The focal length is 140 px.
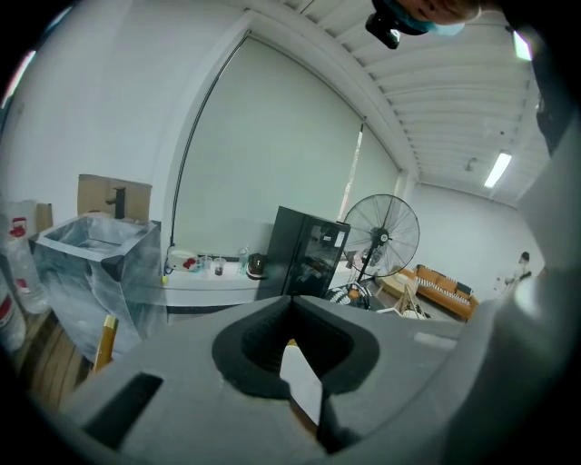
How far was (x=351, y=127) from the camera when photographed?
4.880ft

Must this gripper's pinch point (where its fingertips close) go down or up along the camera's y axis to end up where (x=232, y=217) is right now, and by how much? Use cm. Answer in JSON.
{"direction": "up", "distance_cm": 14.9}

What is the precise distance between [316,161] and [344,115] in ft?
2.671

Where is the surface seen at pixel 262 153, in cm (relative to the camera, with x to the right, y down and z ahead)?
(-24.1, -64.5, 108.2)

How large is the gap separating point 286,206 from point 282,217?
41.0cm

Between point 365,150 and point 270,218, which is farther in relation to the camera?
point 365,150

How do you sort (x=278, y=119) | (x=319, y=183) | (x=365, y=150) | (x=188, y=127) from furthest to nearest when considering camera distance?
1. (x=365, y=150)
2. (x=319, y=183)
3. (x=278, y=119)
4. (x=188, y=127)

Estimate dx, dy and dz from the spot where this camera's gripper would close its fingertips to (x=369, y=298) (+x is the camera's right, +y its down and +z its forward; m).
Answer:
(0.510, 0.404, 0.659)

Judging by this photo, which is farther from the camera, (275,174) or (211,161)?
(275,174)

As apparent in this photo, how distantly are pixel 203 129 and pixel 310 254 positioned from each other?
3.906 ft

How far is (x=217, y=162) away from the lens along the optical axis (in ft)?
3.042

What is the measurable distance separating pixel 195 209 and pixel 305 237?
0.875 m

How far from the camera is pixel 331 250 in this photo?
890mm

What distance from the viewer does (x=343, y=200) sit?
1.754 meters

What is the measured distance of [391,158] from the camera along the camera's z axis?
7.317ft

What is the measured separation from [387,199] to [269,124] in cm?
129.7

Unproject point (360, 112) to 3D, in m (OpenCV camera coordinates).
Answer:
(0.990, -1.653, 1.463)

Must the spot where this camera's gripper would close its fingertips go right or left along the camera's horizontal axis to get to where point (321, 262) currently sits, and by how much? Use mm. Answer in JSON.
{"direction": "right", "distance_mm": 197}

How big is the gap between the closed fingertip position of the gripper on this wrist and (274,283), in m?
0.904

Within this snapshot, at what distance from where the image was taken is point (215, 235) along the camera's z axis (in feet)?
3.555

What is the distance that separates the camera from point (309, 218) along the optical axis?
2.401ft

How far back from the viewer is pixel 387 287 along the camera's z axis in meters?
1.694

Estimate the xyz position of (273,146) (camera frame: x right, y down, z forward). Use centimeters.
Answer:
(-15.2, -73.0, 110.7)

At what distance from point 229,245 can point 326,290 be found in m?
0.908

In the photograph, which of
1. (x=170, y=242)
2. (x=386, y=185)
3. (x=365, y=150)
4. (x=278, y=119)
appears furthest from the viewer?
(x=386, y=185)

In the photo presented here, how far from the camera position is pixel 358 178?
5.902ft
